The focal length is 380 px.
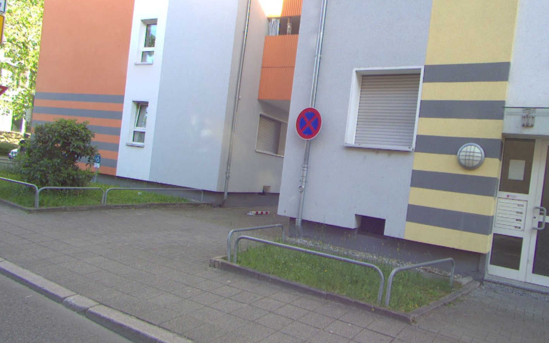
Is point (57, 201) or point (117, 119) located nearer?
point (57, 201)

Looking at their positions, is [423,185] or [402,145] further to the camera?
[402,145]

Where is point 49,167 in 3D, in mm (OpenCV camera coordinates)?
(-5263, -73, 9579)

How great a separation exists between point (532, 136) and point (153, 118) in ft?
37.9

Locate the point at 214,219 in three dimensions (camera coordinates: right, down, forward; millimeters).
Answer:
(-1494, 1193, 9868)

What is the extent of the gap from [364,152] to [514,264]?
291 centimetres

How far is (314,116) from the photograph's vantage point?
7.05 metres

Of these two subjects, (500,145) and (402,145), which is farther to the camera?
(402,145)

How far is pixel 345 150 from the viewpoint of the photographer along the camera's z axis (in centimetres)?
685

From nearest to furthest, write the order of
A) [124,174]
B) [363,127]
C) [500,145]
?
1. [500,145]
2. [363,127]
3. [124,174]

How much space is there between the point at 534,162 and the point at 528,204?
2.06ft

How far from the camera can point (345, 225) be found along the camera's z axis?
6754 millimetres

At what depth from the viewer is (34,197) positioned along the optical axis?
9.12 metres

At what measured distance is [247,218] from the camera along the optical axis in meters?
10.8

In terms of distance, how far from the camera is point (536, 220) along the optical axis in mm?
5368

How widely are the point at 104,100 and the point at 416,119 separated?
40.7 feet

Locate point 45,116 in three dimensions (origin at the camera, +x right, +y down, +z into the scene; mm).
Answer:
(-9343, -2165, 16749)

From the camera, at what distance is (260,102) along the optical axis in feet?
44.6

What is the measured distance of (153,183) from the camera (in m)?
13.7

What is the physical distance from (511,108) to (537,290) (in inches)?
102

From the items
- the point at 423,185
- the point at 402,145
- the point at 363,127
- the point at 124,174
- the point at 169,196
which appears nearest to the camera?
the point at 423,185

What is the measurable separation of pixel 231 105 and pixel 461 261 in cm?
850

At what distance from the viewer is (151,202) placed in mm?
10717
